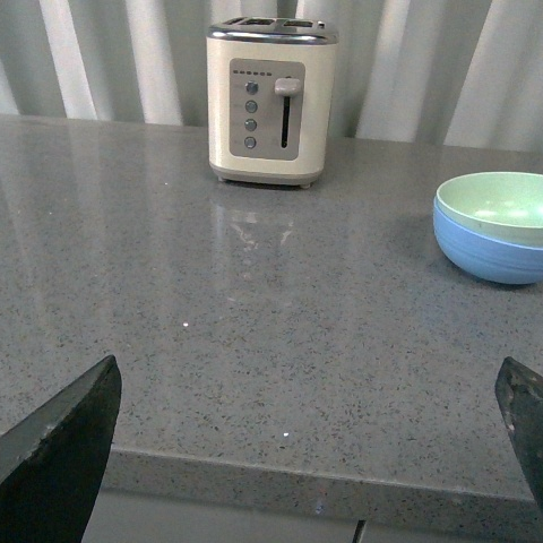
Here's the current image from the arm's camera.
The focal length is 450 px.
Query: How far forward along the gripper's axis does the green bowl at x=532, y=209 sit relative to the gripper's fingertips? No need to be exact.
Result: About 34 cm.
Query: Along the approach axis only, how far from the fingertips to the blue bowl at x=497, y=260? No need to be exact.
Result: That'd be 25 cm.
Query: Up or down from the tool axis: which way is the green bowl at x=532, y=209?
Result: Go down.
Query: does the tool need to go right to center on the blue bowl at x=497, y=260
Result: Yes.
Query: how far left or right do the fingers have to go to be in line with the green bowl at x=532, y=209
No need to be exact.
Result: 26 cm right, approximately.
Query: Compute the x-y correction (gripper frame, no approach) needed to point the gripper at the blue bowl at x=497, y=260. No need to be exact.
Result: Shift 18 cm right and 10 cm down.
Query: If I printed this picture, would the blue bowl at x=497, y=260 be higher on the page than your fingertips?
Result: Yes.
